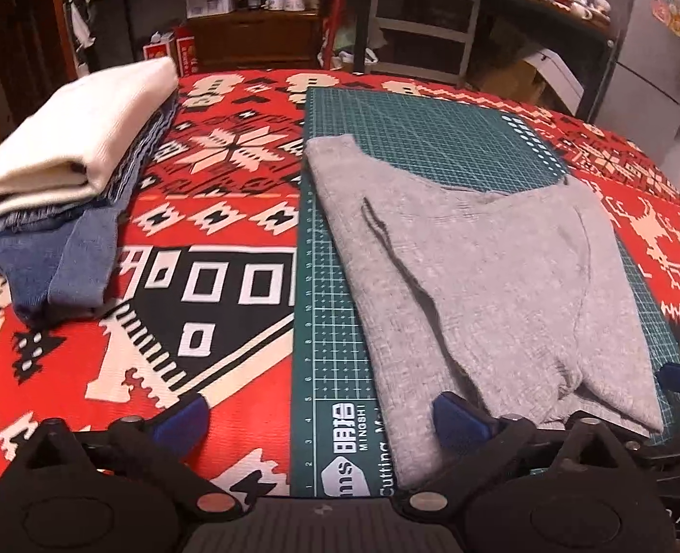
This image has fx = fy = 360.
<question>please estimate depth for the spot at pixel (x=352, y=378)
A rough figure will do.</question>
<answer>17cm</answer>
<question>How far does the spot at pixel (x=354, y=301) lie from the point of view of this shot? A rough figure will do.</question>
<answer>20cm</answer>
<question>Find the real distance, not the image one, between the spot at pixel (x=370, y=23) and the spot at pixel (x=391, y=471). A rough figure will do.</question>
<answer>156cm</answer>
